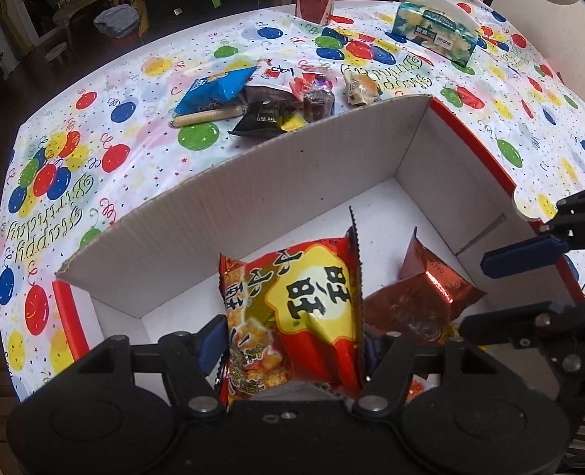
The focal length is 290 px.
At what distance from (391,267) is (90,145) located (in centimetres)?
37.6

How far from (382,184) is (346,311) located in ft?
0.597

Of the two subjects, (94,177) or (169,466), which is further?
(94,177)

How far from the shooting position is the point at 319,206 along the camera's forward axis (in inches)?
9.35

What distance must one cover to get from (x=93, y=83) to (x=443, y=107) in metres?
0.510

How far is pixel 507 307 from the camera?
195 mm

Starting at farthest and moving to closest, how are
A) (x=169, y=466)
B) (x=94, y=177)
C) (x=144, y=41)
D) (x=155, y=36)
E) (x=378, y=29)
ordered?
(x=144, y=41)
(x=155, y=36)
(x=378, y=29)
(x=94, y=177)
(x=169, y=466)

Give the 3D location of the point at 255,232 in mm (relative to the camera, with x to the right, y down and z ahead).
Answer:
(-28, -4, 212)

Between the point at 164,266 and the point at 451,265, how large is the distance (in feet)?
0.791

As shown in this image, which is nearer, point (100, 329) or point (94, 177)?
point (100, 329)

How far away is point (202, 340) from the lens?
0.365 feet

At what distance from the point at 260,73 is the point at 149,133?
0.146 metres

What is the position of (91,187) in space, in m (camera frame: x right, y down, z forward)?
(-0.223, -0.059, 0.261)

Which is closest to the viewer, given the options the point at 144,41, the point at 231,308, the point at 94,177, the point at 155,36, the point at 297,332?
the point at 297,332

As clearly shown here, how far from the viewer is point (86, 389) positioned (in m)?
0.051

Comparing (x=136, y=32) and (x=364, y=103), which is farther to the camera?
(x=136, y=32)

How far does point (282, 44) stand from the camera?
1.260 ft

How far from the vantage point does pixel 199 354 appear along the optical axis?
10.5cm

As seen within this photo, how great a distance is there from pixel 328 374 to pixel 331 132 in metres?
0.136

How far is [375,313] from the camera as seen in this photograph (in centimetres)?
18.9

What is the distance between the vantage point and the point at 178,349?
0.088 metres

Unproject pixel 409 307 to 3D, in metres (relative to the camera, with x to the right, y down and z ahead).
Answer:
(0.079, 0.046, 0.178)

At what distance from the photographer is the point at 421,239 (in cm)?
25.0
